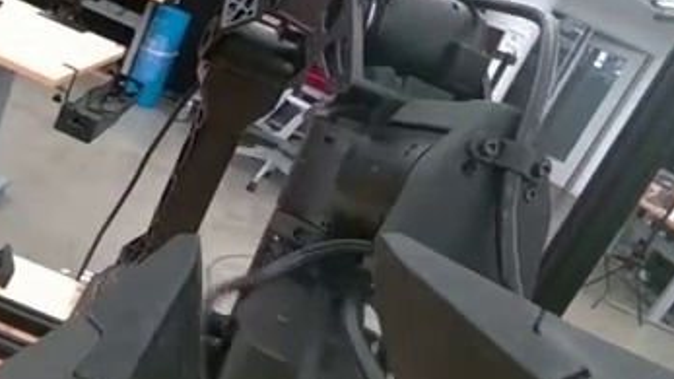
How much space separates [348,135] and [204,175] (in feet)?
0.97

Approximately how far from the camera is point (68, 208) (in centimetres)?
269.4

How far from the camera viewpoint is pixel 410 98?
279 millimetres

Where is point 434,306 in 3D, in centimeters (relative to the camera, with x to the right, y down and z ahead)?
(1.2, 1.5, 8.6)

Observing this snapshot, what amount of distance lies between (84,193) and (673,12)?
4807 millimetres

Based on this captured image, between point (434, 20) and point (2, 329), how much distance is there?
0.58 m

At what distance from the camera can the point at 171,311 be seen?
75mm

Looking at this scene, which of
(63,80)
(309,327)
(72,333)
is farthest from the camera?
(63,80)

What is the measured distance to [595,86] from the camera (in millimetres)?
5393

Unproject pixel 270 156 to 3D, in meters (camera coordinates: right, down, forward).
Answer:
(-0.459, -0.226, 4.255)

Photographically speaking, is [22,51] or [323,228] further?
[22,51]

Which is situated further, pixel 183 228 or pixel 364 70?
pixel 183 228

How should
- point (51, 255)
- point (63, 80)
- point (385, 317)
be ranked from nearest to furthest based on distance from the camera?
1. point (385, 317)
2. point (63, 80)
3. point (51, 255)

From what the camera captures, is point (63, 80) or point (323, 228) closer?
point (323, 228)

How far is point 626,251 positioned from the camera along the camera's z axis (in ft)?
18.31

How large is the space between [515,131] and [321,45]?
10.6 cm

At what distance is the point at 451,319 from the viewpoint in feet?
0.27

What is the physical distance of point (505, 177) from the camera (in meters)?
0.24

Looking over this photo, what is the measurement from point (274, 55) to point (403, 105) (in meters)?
0.24

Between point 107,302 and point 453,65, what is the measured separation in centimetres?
25.2

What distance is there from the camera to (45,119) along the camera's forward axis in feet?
11.15

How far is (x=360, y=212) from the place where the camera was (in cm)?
26.2

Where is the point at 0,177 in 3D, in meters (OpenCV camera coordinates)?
(-1.471, -0.047, 2.566)
